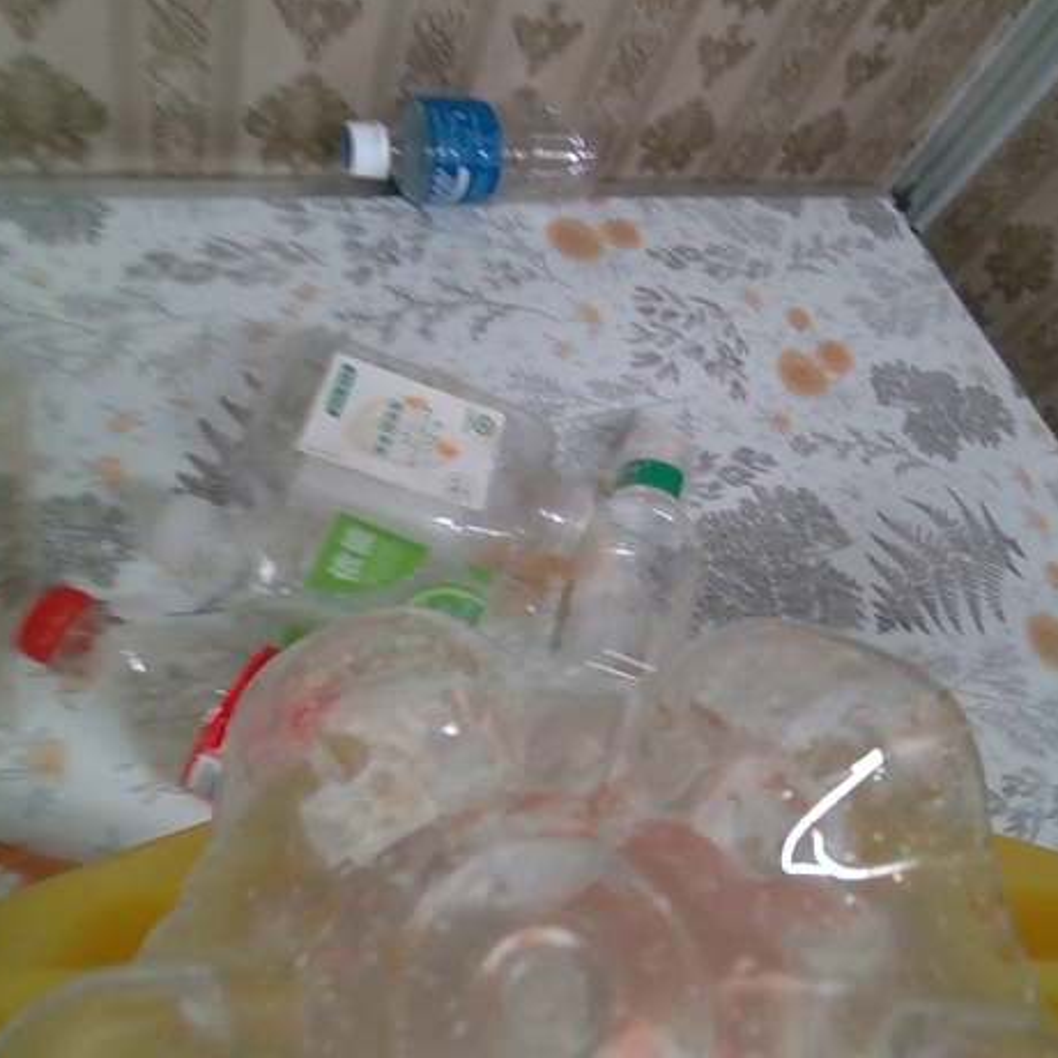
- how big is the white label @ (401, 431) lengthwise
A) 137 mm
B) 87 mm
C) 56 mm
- B
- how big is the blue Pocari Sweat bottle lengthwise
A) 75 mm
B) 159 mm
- B
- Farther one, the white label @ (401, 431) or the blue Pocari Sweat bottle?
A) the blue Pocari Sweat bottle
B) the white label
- A
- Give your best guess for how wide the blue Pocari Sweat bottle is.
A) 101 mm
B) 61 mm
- B
